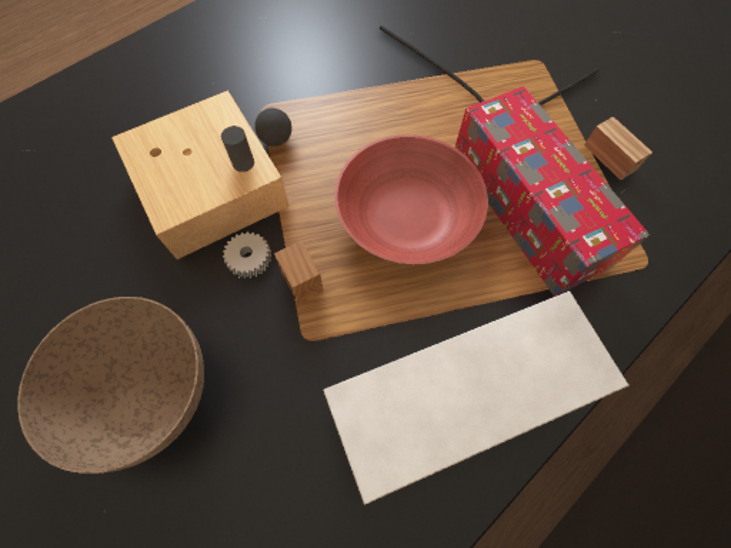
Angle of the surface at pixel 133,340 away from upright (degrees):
51 degrees
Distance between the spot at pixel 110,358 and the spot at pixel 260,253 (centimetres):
16 cm
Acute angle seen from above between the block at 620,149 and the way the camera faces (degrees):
33 degrees
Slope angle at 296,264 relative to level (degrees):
0 degrees
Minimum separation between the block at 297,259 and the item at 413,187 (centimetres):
4 cm
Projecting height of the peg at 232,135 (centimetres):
4 cm
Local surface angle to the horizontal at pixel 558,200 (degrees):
0 degrees
